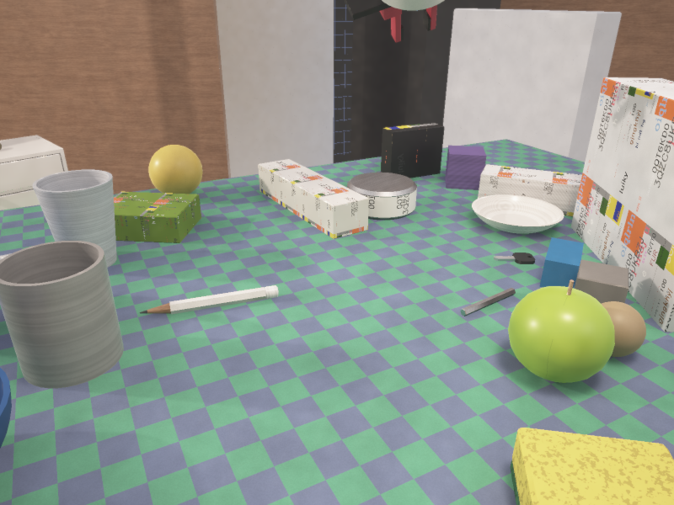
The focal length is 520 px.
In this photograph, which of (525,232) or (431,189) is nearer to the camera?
(525,232)

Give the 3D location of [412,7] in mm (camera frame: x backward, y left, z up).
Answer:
(-406, -59, 191)

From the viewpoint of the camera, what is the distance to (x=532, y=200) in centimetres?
62.9

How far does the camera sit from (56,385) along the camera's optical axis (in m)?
0.346

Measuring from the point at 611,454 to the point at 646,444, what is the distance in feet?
0.073

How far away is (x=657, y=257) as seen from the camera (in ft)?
1.384

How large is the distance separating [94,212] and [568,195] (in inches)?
20.38

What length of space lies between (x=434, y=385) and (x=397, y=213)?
0.293m

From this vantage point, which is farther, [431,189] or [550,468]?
[431,189]

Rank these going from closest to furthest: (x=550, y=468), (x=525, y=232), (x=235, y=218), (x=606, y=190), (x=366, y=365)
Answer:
1. (x=550, y=468)
2. (x=366, y=365)
3. (x=606, y=190)
4. (x=525, y=232)
5. (x=235, y=218)

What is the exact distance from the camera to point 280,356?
1.245ft

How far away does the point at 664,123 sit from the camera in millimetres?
418

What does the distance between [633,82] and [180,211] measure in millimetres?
468

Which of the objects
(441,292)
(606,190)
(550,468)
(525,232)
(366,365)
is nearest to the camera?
(550,468)

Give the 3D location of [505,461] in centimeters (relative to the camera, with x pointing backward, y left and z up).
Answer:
(-29.4, -9.5, -11.8)

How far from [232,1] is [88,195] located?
5.265 feet

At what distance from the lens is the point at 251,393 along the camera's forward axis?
343mm

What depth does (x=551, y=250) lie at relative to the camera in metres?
0.480

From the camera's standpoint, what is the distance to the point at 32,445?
0.991 feet

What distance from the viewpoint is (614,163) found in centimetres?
49.9

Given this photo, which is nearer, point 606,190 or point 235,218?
point 606,190

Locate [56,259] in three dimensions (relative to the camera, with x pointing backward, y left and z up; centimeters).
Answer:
(-37.3, 20.0, -0.5)

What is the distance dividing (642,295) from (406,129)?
39.3 cm
